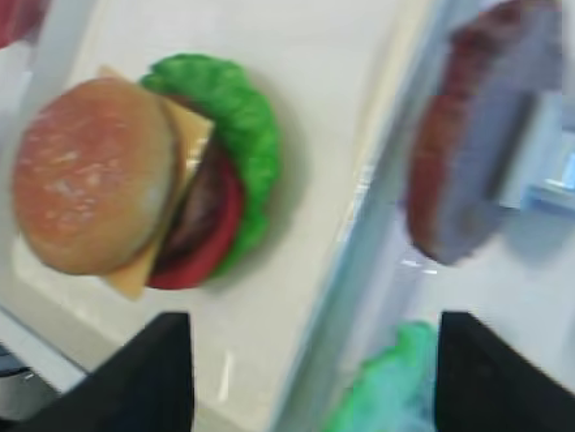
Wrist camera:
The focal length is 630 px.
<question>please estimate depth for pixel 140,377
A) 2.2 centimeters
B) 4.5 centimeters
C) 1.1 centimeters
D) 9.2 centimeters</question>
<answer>D) 9.2 centimeters</answer>
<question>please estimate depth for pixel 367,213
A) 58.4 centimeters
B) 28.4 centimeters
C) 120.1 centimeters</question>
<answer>B) 28.4 centimeters</answer>
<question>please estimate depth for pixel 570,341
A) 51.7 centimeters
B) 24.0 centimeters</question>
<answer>B) 24.0 centimeters</answer>
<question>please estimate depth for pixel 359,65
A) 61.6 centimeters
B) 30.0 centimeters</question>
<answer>B) 30.0 centimeters</answer>
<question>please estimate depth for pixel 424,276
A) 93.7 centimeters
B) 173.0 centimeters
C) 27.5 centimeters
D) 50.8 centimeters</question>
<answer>C) 27.5 centimeters</answer>
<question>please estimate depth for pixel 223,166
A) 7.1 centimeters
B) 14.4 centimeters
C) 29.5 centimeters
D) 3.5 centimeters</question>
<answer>C) 29.5 centimeters</answer>
